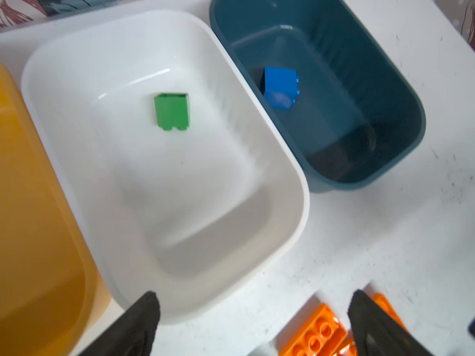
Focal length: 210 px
**Question:** Considering the orange lego at column 313, row 344 and the yellow tub at column 31, row 291, which is closer to the gripper's fingertip position?
**Answer:** the orange lego

**Question:** Compared with the green brick at column 170, row 102, is the yellow tub at column 31, row 291 down or up in the picture?
**Answer:** down

**Question:** Is the green brick at column 170, row 102 to the left of the robot's fingers?
**Answer:** yes

**Question:** gripper needs to line up with the white tub at column 189, row 205. which way should it move sideways, left or right?
**Answer:** left

**Question:** What vertical direction in the picture is the white tub at column 189, row 205 from the orange lego at column 313, row 344, up or down?
**Answer:** up

